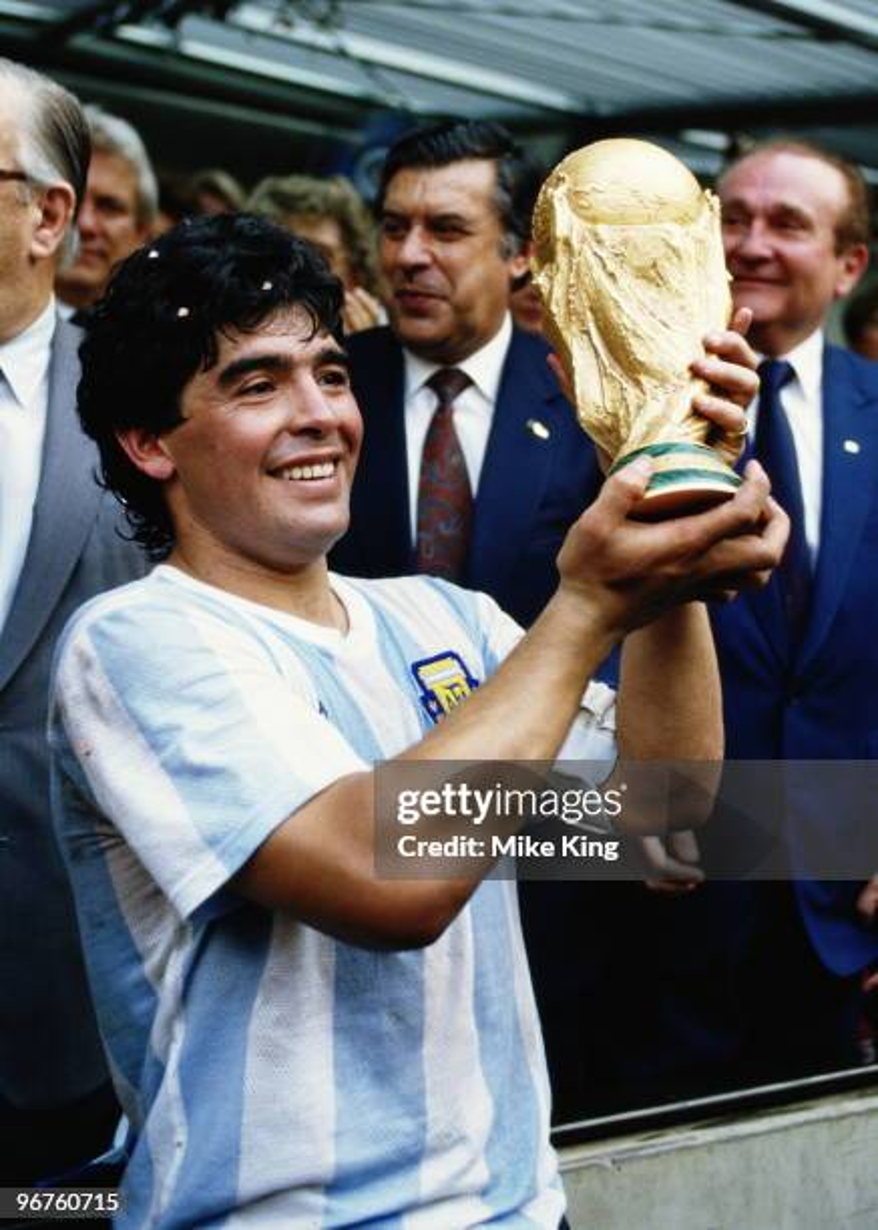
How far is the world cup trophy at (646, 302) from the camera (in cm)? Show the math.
Edges: (610, 138), (663, 511)
Real span ~ 37.8 cm
Span in the image = sqrt((663 - 610)**2 + (511 - 138)**2) = 377 px
Focal length ~ 1810 px
Distance = focal length * real span / span in the image = 1810 * 37.8 / 377 = 181.5 cm
